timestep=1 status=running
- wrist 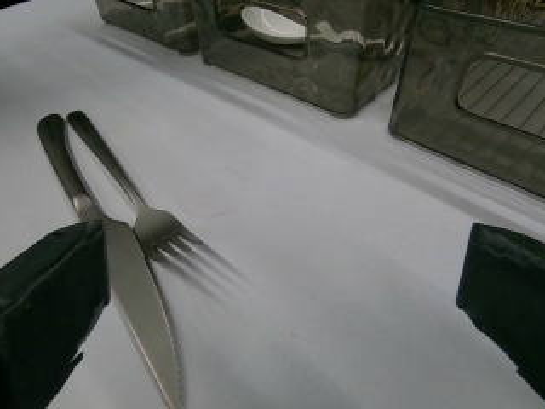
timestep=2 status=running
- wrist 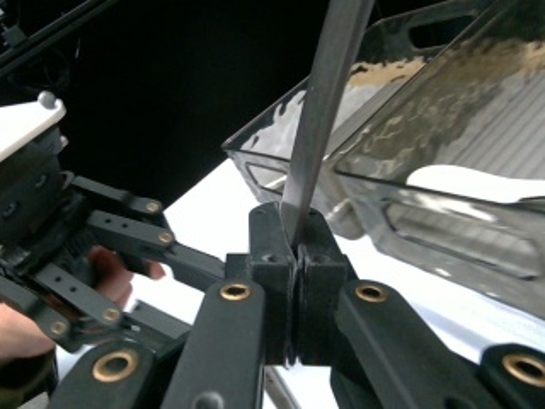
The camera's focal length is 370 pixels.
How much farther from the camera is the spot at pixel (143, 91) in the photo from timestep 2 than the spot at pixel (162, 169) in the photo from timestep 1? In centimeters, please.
63.3
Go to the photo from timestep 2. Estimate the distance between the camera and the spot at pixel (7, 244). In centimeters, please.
16.2
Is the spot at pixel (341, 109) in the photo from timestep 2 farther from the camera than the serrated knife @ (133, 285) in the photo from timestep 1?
yes
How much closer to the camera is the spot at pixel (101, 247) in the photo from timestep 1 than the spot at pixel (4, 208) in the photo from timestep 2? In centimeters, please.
7.7
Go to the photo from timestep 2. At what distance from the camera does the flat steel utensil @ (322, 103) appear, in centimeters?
7.5
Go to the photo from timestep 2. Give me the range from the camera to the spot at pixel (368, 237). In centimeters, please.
28.9
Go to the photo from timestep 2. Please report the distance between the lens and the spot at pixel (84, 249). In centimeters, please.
18.9
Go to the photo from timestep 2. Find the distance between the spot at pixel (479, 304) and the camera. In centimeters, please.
21.0
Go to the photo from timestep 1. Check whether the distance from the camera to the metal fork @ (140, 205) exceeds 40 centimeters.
no
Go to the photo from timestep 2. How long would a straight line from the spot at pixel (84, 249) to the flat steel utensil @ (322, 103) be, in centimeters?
16.4
